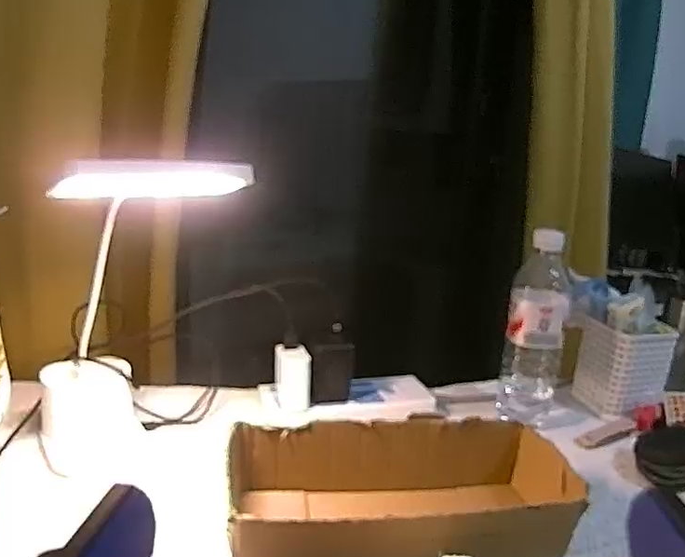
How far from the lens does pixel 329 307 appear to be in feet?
3.687

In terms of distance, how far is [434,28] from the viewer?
113.9 cm

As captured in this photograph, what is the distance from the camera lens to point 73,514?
1.301ft

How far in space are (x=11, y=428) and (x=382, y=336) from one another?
85.7 cm

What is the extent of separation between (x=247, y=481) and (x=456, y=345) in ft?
3.051

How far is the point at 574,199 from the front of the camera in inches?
46.32

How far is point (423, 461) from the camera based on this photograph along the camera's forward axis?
477mm

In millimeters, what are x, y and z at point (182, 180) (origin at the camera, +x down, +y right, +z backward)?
(-70, -112, -385)

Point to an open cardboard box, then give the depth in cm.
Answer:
[407, 498], 46.7 cm

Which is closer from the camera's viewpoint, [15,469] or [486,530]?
[486,530]

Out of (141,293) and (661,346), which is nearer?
(661,346)

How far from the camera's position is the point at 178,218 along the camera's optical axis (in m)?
0.710

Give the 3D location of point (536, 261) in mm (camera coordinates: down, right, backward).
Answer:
(-21, 206, -583)

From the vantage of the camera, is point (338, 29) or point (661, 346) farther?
point (338, 29)

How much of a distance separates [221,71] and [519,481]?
29.97 inches

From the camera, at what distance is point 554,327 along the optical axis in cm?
57.0

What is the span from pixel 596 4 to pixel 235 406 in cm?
112.3

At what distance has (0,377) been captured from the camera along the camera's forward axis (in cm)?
43.3
